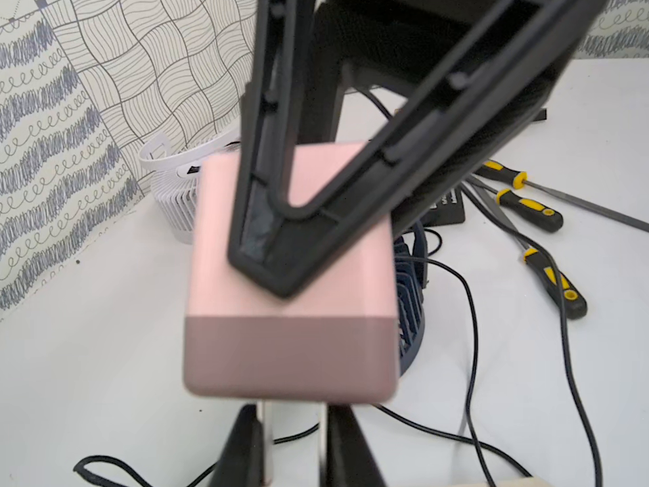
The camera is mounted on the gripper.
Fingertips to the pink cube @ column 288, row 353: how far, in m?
0.030 m.
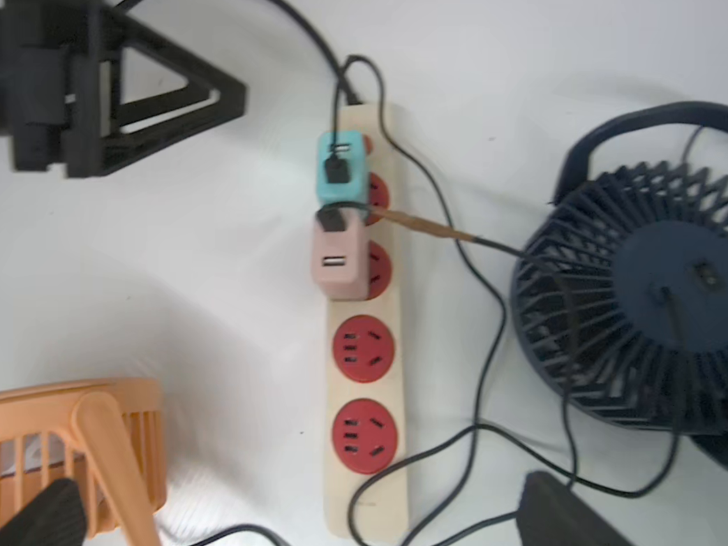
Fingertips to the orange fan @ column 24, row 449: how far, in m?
0.182 m.
